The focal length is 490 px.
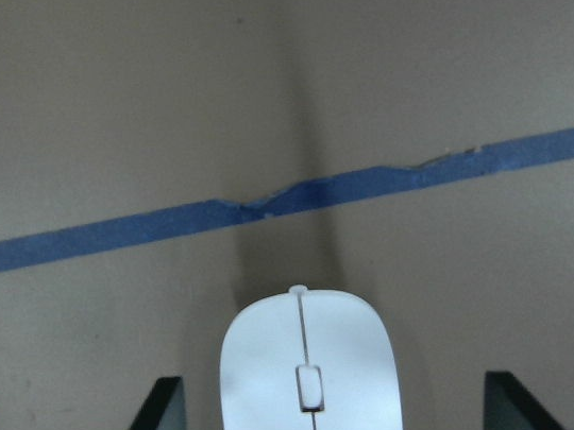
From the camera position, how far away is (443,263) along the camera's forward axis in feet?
0.550

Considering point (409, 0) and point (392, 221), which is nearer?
point (409, 0)

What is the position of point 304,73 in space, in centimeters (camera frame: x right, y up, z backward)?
(0.5, 4.2, -14.7)

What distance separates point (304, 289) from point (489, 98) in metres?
0.083

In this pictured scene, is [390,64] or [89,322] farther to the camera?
[89,322]

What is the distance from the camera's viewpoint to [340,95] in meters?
0.149

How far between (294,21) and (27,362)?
0.471 feet

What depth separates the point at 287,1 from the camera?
0.140 m

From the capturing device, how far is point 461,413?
18.7cm

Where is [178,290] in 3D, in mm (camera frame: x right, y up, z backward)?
(-36, -25, -166)

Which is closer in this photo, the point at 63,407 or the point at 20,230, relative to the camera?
the point at 20,230

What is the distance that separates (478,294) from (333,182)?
66 millimetres

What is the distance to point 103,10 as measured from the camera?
139mm

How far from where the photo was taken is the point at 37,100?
14.5 cm

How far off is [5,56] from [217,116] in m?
0.062

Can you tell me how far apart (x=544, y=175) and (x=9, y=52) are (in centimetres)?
16.8

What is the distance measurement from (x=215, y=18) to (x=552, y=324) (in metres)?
0.155

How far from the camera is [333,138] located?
153mm

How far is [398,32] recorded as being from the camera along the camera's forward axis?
0.144m

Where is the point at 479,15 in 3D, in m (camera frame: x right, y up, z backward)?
(0.057, 0.059, -0.144)

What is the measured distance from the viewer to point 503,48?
14.7cm
